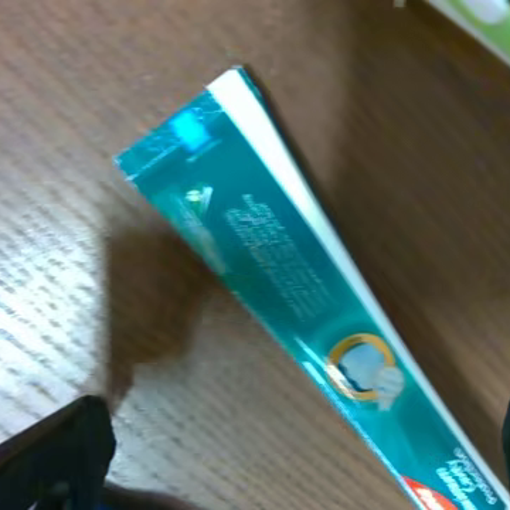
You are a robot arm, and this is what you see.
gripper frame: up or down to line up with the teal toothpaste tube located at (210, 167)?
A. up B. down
A
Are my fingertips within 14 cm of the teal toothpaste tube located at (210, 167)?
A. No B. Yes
B
